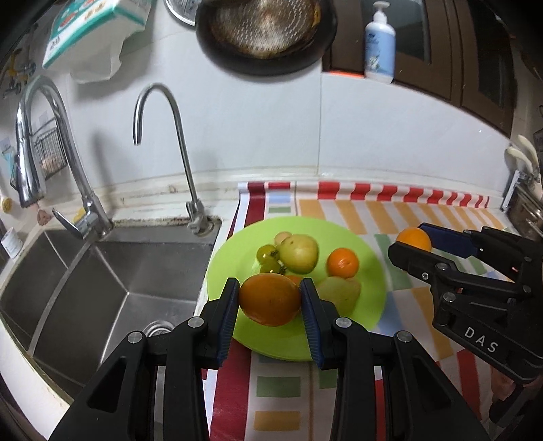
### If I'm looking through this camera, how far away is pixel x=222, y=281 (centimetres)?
I'd estimate 24.1 centimetres.

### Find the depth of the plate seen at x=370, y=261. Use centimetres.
Roughly 25.3 centimetres.

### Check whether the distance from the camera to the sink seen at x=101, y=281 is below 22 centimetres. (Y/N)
N

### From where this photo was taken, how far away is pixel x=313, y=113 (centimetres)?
About 32.2 centimetres from the camera.

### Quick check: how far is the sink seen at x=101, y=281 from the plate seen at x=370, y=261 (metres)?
It's about 0.574 metres.

